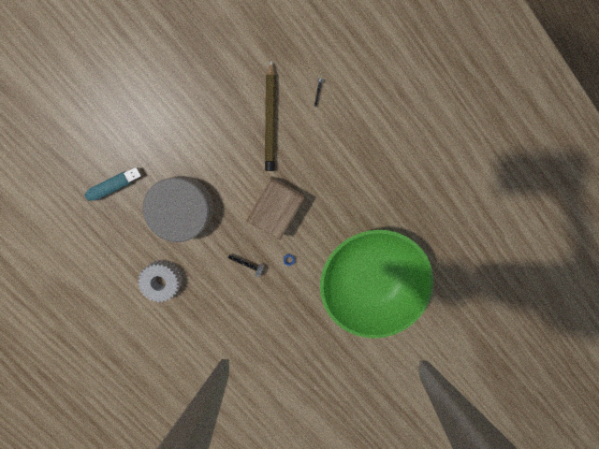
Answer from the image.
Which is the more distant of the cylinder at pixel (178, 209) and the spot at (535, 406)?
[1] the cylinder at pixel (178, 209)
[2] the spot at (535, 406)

2

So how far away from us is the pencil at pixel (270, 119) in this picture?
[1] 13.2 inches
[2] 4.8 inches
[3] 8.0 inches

1

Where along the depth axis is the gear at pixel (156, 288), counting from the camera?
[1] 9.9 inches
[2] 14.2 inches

2

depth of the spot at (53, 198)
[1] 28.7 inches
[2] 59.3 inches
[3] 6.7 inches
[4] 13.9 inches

4

